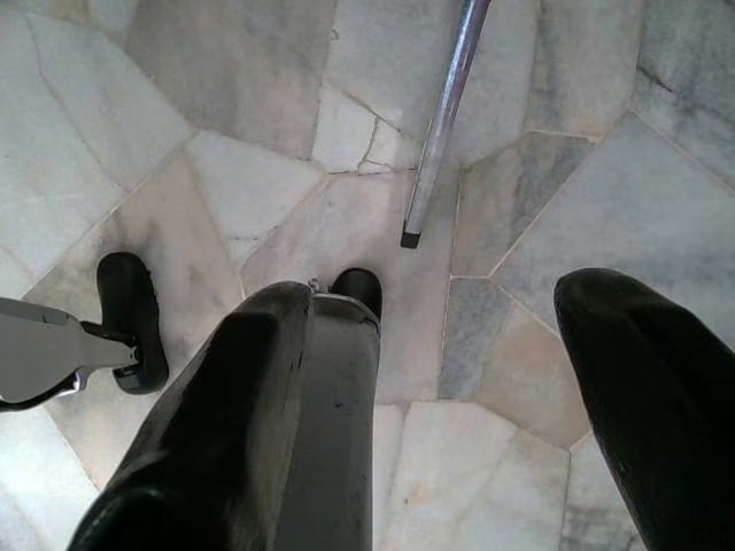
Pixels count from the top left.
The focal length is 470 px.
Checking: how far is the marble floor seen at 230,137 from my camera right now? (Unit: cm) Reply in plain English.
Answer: It's about 59.1 centimeters away.
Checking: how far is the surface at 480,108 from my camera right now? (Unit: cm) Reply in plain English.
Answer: It's about 57.9 centimeters away.
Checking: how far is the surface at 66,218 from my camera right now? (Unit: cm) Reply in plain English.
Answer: It's about 60.7 centimeters away.
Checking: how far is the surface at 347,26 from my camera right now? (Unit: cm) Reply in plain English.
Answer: It's about 56.9 centimeters away.
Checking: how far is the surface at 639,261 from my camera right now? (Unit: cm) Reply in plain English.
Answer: It's about 60.6 centimeters away.
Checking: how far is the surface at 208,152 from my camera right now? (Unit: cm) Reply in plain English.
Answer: It's about 59.4 centimeters away.
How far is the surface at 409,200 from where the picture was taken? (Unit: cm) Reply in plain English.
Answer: 59.5 centimeters, roughly.
